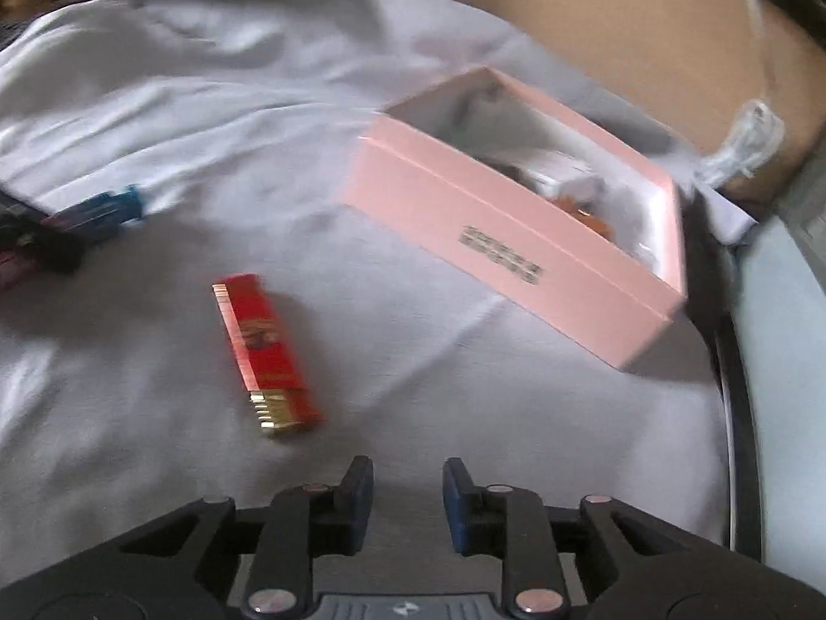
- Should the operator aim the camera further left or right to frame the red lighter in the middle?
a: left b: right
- a
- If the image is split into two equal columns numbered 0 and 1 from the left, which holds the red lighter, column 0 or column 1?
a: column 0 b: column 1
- a
